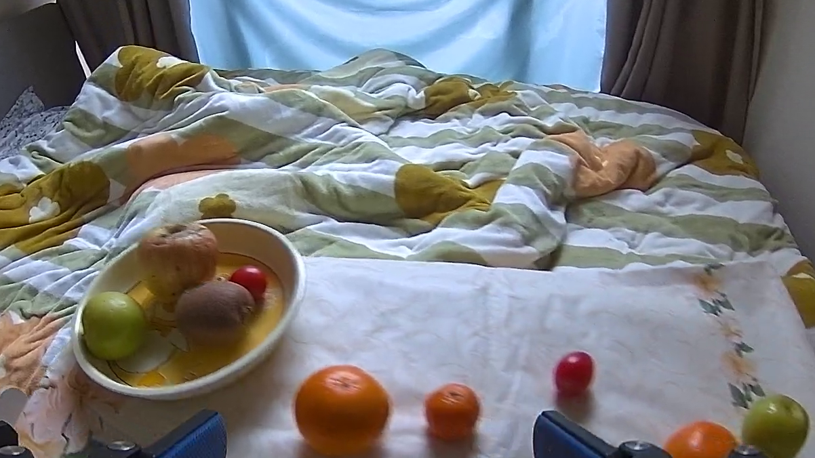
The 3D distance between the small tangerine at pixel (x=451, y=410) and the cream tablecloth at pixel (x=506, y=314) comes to 4.6 inches.
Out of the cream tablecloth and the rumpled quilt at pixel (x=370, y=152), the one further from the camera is the rumpled quilt.
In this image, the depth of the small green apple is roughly 9.5 inches.
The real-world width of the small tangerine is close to 1.3 inches.
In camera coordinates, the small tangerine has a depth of 11.6 inches.
